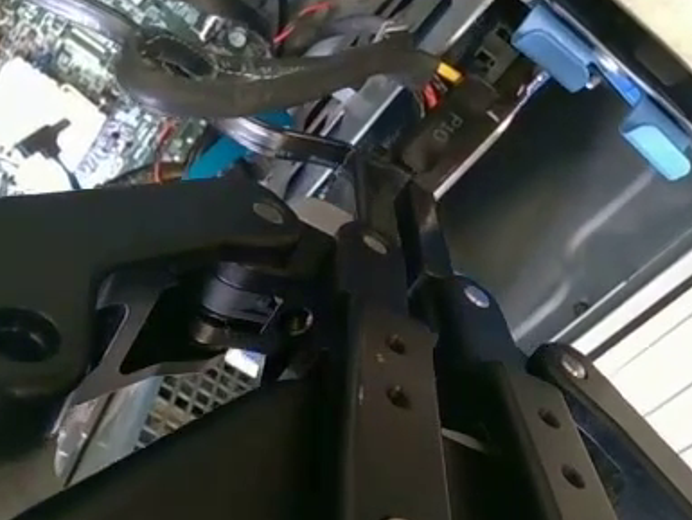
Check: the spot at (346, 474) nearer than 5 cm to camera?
no

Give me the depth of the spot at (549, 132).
23.8 cm

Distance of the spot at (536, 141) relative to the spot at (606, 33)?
10.4 cm

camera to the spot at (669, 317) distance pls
36.5 cm

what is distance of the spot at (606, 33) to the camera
13.8 cm

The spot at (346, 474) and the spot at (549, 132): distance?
19.1 cm

